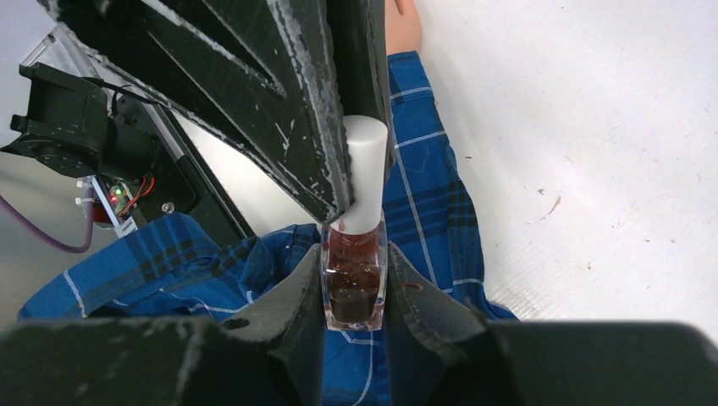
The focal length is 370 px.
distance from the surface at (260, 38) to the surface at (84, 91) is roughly 37.3 cm
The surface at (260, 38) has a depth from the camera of 7.4 cm.
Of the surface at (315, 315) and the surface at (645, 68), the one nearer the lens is the surface at (315, 315).
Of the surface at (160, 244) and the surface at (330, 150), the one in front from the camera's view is the surface at (330, 150).
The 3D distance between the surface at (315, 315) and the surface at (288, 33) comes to 6.6 cm.
